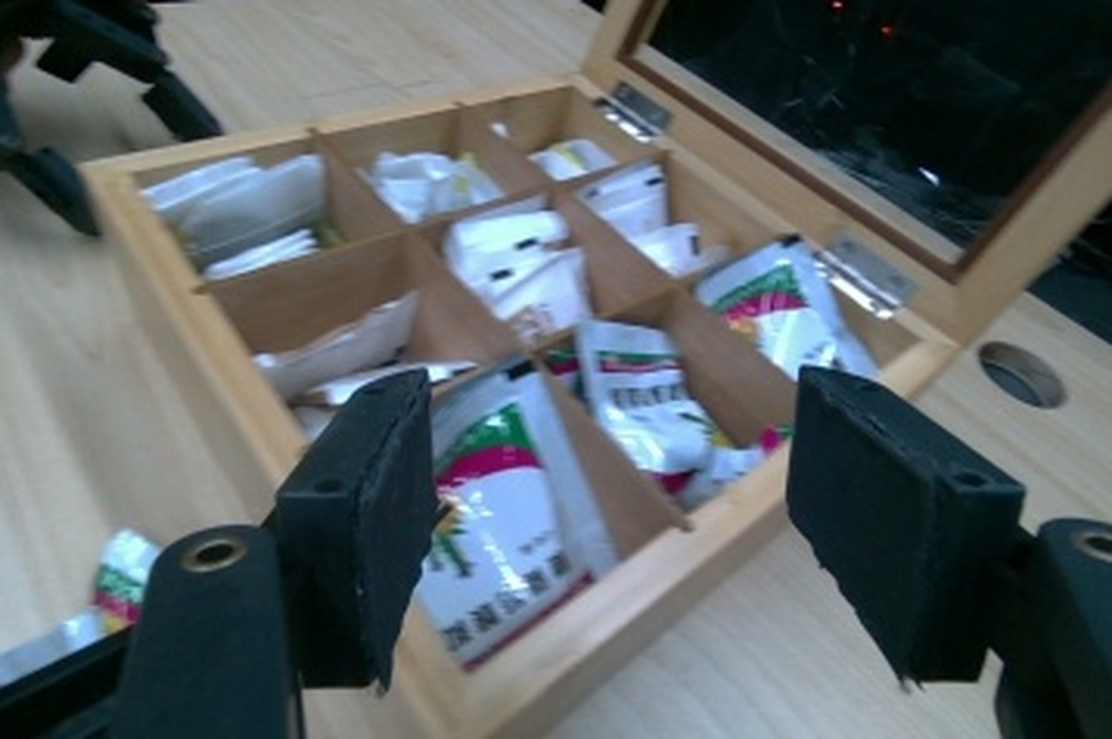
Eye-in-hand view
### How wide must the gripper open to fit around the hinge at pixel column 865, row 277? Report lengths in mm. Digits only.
21

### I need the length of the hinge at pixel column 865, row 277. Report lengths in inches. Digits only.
1.4

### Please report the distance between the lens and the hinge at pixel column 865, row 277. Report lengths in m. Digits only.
0.271

